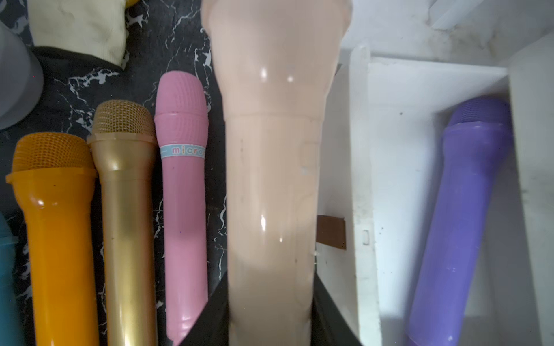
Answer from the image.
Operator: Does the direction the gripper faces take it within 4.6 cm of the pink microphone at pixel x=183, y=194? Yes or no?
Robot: No.
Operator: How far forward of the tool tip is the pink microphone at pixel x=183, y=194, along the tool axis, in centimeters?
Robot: 7 cm.
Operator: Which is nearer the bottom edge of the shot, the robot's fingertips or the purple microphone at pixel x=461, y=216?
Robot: The robot's fingertips.
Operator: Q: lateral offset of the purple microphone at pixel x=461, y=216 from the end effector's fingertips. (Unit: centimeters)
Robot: 16 cm to the right.
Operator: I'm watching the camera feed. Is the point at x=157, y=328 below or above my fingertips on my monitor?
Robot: Below.
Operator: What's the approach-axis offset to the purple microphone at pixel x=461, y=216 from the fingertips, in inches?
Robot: 3 in.
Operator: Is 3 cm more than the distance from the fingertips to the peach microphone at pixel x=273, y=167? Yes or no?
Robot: No.
